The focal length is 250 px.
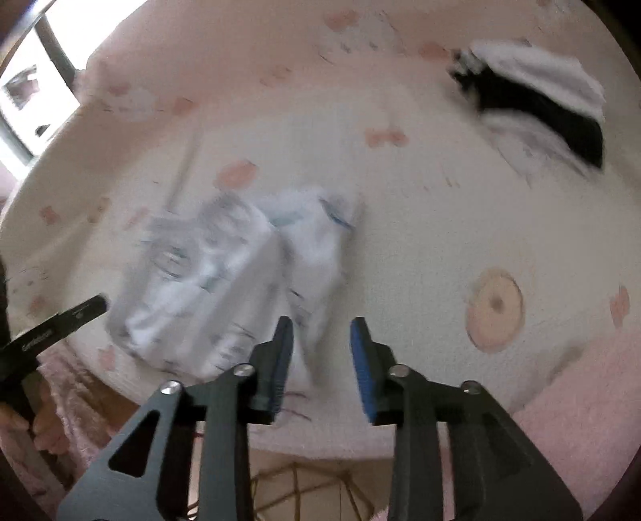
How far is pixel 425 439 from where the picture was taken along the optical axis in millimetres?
45

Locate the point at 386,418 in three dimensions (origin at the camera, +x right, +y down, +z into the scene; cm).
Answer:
(2.0, 4.6, 6.2)

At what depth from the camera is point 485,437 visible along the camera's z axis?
0.139 feet

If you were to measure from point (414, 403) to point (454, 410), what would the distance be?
0.047 feet

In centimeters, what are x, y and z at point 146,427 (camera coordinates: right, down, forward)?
(-5.5, 5.1, 5.0)

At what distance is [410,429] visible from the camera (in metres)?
0.049

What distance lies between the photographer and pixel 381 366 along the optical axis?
0.079 m

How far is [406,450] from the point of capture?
4.4cm

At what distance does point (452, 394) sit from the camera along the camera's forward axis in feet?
0.200

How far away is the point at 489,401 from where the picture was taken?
0.054 meters

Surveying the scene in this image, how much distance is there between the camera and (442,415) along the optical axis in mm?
58

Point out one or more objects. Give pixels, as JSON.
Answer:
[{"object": "black-and-white garment", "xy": [533, 99]}]

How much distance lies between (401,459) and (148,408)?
79 mm
